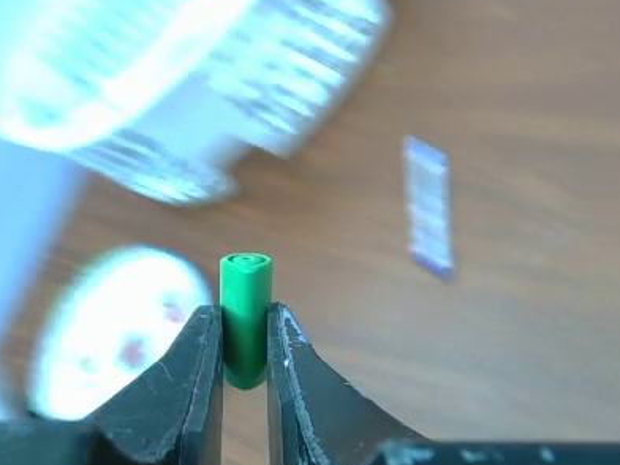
Can you tell how far pixel (372, 288) is from the camera?

roughly 45.7cm

Which of pixel (92, 291) or pixel (475, 34) is the shorter distance from the camera?

pixel (475, 34)

Camera-wise, pixel (128, 168) or pixel (176, 16), which is closer?

pixel (128, 168)

Pixel (214, 87) from pixel (475, 34), distance?

roughly 21.4cm

between pixel (83, 207) and pixel (214, 87) which is further from camera

pixel (83, 207)

